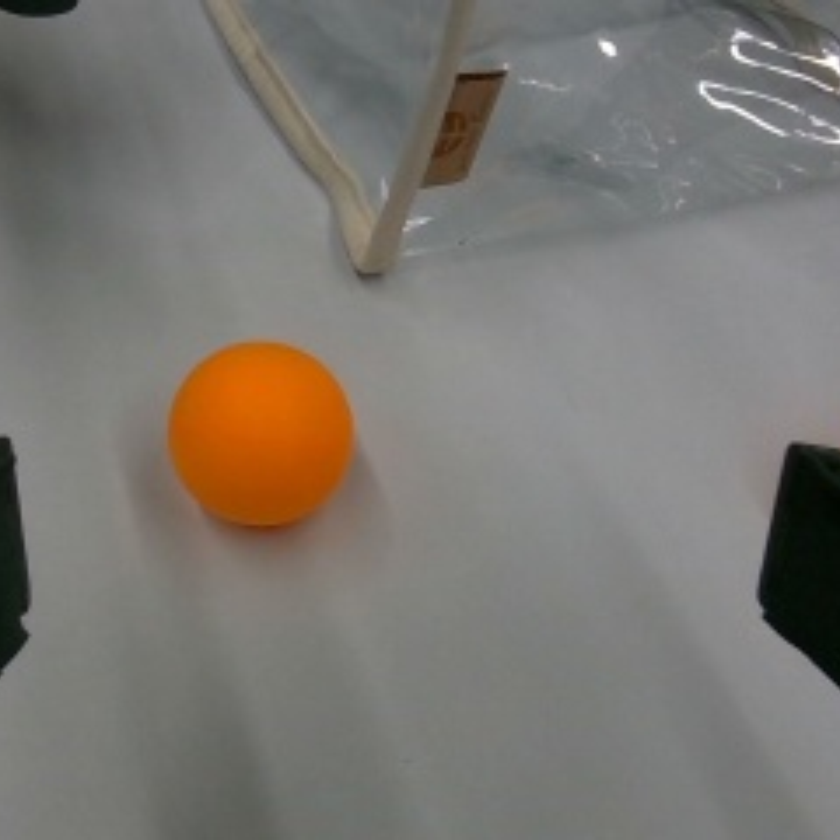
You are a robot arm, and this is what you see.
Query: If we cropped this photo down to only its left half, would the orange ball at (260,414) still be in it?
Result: Yes.
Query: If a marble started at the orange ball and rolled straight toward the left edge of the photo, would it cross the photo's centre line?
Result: No.
